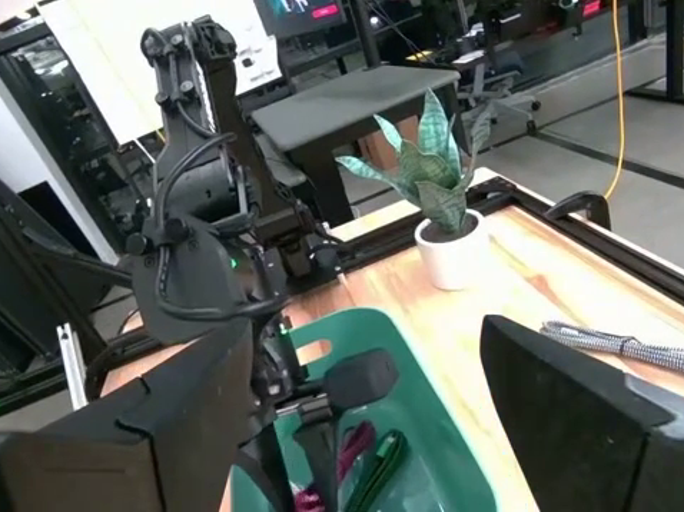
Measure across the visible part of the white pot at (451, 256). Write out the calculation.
Actual span ≈ 8.5 cm
Edge pixels: (423, 259), (487, 244)
Span in pixels = √((487 − 423)² + (259 − 244)²) = 66 px
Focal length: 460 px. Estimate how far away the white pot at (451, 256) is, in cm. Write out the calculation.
Distance from the camera = focal length × actual span / span in pixels = 460 × 8.5 / 66 = 59.2 cm
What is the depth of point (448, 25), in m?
2.59
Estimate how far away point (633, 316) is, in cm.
48.9
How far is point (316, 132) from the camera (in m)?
1.07
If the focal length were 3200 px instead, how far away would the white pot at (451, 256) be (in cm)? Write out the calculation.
Distance from the camera = focal length × actual span / span in pixels = 3200 × 8.5 / 66 = 412.1 cm
